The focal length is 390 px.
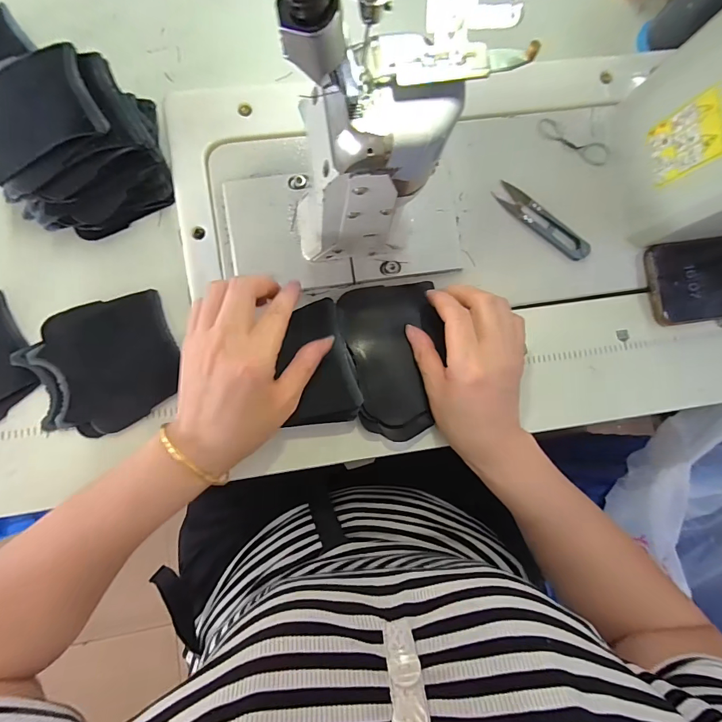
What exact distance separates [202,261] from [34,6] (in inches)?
11.96

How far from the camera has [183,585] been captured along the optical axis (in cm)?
43.3

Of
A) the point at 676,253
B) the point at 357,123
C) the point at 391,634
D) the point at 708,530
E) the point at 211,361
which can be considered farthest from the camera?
the point at 708,530

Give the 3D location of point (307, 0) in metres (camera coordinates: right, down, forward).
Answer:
(-0.017, -0.116, 0.126)

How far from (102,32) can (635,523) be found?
782mm

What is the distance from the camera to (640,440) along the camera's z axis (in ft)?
1.754

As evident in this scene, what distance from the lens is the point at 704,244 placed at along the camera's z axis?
42.9 centimetres

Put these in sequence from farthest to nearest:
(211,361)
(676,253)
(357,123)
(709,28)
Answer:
(676,253) → (709,28) → (211,361) → (357,123)

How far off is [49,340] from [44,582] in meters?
0.189

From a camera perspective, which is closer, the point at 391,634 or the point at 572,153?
the point at 391,634

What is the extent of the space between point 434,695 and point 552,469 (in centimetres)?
19.3

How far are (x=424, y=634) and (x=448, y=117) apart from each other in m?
0.257

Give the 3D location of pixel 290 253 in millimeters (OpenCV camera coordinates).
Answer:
(-62, -95, 348)

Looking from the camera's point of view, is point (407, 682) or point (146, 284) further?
point (146, 284)

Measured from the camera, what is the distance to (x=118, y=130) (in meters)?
0.303

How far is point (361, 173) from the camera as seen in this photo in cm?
19.9

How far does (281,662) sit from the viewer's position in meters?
0.191

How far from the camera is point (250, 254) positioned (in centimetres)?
34.4

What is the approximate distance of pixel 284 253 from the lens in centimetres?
34.8

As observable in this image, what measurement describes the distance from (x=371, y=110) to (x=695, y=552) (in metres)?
0.959

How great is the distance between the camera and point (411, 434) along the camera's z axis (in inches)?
13.26

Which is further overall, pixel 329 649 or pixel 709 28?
pixel 709 28

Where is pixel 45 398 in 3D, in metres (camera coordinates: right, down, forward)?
(-0.262, 0.031, 0.326)
